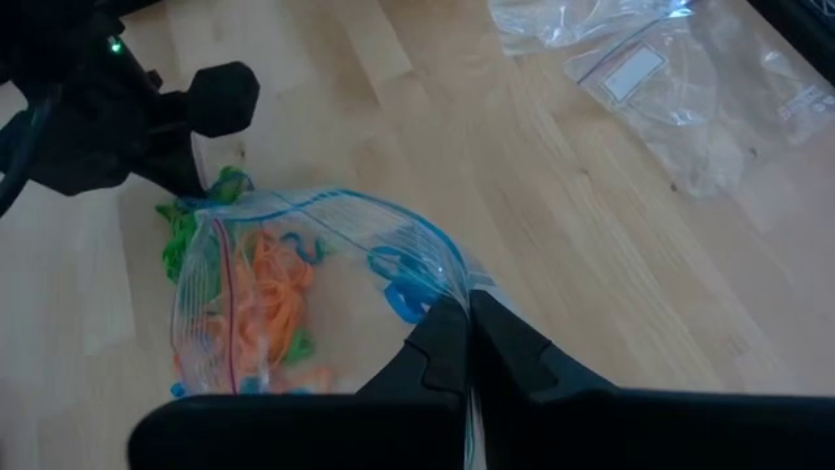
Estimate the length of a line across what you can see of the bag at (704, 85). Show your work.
Physical size ≈ 15.4 cm
Opposite edges: (646, 25), (773, 157)
Size in the image = sqrt((773 - 646)^2 + (157 - 25)^2) = 183 px
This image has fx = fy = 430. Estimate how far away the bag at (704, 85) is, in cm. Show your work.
Depth = focal length * physical size / size in the image = 430 * 15.4 / 183 = 36.2 cm
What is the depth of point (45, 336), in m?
0.35
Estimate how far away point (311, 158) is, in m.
0.37
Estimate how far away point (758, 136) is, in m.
0.33
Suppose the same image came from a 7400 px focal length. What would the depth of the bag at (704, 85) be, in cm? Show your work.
Depth = focal length * physical size / size in the image = 7400 * 15.4 / 183 = 622.7 cm
